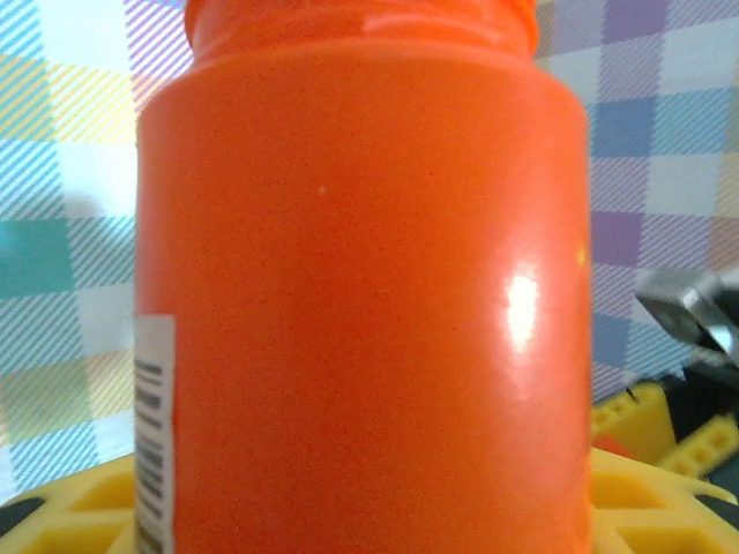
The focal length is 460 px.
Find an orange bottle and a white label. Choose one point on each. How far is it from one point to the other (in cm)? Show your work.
Orange bottle: pixel (363, 274), depth: about 4.4 cm
White label: pixel (152, 329), depth: about 5.1 cm
Offset in the image plane: about 2.5 cm
Depth offset = 5.1 - 4.4 = 0.7 cm
Total distance = sqrt(offset in the image plane^2 + depth offset^2) = sqrt(2.5^2 + 0.7^2) = 2.6 cm
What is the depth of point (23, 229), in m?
0.516
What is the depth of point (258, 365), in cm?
4.5
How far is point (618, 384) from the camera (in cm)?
77.0
